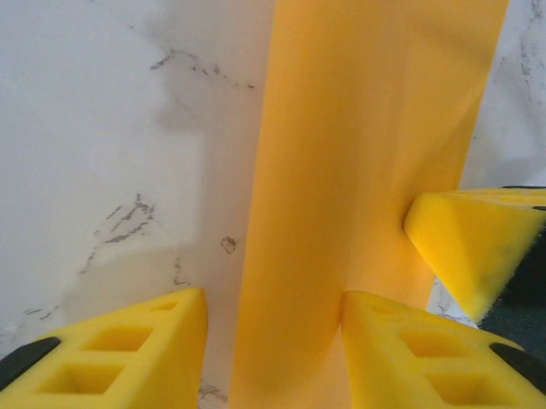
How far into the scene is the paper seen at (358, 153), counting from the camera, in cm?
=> 9.7 cm.
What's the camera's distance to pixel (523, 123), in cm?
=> 13.4 cm.
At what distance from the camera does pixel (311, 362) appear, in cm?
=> 11.1 cm.
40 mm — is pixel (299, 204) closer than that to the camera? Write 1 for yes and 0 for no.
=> 0
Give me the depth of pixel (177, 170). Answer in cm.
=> 8.0 cm.
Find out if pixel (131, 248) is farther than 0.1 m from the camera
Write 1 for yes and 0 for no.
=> 0
